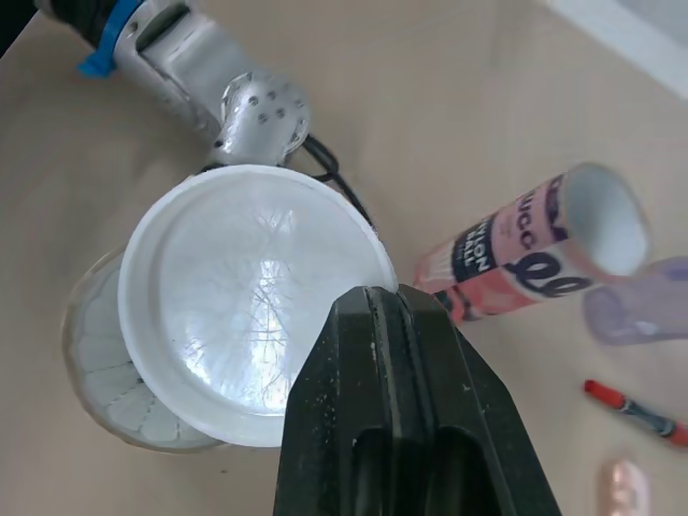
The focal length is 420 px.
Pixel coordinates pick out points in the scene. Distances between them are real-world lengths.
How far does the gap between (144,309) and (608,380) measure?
0.409 metres

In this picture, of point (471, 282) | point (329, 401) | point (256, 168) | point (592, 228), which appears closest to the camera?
point (329, 401)

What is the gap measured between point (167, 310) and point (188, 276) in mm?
11

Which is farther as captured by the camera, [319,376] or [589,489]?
[589,489]

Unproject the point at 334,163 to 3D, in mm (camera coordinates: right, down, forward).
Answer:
(-8, -74, 324)

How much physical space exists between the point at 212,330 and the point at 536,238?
17.9 centimetres

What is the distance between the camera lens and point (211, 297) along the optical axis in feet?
0.389

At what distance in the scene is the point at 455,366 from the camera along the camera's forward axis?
0.064 meters

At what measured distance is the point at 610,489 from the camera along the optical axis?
336mm

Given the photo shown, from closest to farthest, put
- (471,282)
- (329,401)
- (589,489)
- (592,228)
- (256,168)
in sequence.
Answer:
(329,401)
(256,168)
(592,228)
(471,282)
(589,489)

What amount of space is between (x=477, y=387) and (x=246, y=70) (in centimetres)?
24.1

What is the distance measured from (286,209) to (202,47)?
0.181m

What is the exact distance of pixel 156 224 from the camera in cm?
10.9

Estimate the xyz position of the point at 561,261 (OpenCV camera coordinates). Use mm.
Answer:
(112, 1, 216)

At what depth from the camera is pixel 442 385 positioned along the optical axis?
0.061 m

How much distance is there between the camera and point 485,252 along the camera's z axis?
25.8 centimetres

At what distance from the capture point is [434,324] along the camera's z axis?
72mm

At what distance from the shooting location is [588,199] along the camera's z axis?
0.728ft

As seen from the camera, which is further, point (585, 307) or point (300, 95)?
point (585, 307)

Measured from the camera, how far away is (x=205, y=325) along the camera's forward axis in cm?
11.8

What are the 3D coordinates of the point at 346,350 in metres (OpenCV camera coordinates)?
(0.000, 0.014, 0.067)
